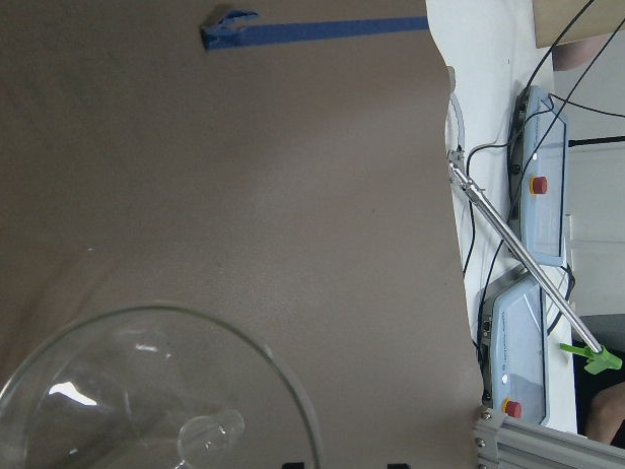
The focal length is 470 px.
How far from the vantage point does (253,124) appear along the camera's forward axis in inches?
9.94

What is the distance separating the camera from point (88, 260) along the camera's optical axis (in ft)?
0.63

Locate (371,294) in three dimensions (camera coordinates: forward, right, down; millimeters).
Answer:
(336, 42, 43)

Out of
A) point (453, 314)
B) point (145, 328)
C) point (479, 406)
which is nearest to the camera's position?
point (145, 328)

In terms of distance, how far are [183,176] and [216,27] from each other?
76 mm

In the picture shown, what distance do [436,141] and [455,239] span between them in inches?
3.53

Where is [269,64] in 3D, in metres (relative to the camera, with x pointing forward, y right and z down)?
(0.259, -0.024, -0.093)

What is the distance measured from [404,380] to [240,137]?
0.23m

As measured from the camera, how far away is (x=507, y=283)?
0.80 metres

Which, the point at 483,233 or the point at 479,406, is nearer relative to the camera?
the point at 479,406

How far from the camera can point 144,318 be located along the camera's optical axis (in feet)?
0.69

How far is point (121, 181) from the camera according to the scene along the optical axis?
0.657ft

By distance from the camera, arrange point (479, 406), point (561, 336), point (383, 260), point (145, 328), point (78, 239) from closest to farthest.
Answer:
point (78, 239), point (145, 328), point (383, 260), point (479, 406), point (561, 336)

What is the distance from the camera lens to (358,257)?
32.3cm

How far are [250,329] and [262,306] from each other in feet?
0.05

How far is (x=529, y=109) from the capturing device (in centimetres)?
77.7

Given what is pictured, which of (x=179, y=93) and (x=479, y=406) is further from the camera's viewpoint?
(x=479, y=406)

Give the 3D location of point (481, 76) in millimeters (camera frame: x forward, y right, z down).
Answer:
(698, 250, -234)

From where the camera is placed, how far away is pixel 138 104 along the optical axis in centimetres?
20.5

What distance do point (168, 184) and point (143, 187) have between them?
0.01 m

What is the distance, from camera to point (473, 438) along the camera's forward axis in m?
0.46

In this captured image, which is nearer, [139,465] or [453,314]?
[139,465]

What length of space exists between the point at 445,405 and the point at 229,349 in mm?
260
